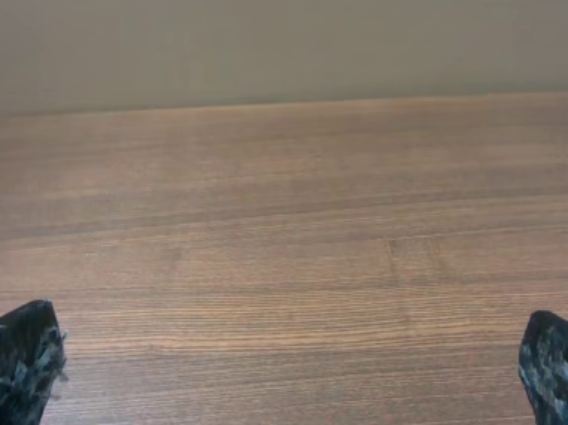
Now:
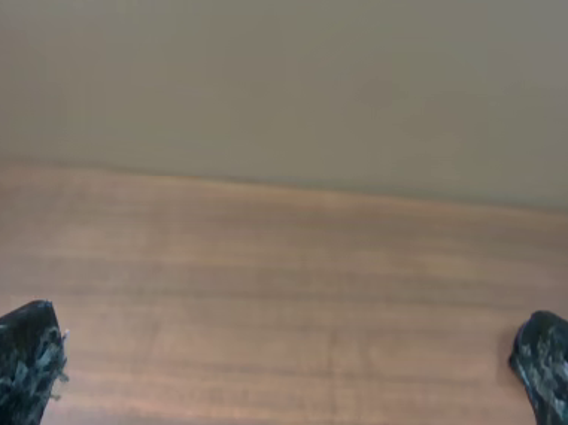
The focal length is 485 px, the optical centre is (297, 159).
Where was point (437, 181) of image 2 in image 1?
[490, 69]
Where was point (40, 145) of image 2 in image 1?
[38, 93]
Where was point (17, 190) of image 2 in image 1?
[16, 140]
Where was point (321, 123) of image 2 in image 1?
[344, 17]
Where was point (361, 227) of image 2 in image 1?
[408, 128]
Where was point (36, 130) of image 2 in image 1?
[30, 76]
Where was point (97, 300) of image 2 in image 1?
[107, 235]
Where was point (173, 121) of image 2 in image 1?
[176, 42]
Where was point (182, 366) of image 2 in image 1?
[210, 292]
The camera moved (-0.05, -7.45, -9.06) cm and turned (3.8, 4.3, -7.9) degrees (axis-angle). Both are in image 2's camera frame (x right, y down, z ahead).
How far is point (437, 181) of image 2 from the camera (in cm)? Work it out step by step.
Match in image 1: (490, 69)
Lens distortion: small
Corrected for the turn = (490, 69) rotated by (-3.8, -4.3, 7.9) degrees = (456, 128)
Parallax in y = 128 - 181 = -53 px
Pixels from centre = 128 - 159 = -31 px
Depth = (focal length · move down - pixels from centre · move ahead) / parallax = (485 · (-7.45) - (-31) · (-9.06)) / (-53) = (-3613.25 - 280.86) / (-53) = -3894.11 / (-53) = 73.5 cm
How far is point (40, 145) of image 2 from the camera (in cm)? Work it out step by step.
Match in image 1: (38, 93)
Lens distortion: small
Corrected for the turn = (38, 93) rotated by (-3.8, -4.3, 7.9) degrees = (2, 85)
Parallax in y = 85 - 145 = -60 px
Pixels from centre = 85 - 159 = -74 px
Depth = (focal length · move down - pixels from centre · move ahead) / parallax = (485 · (-7.45) - (-74) · (-9.06)) / (-60) = (-3613.25 - 670.44) / (-60) = -4283.69 / (-60) = 71.4 cm
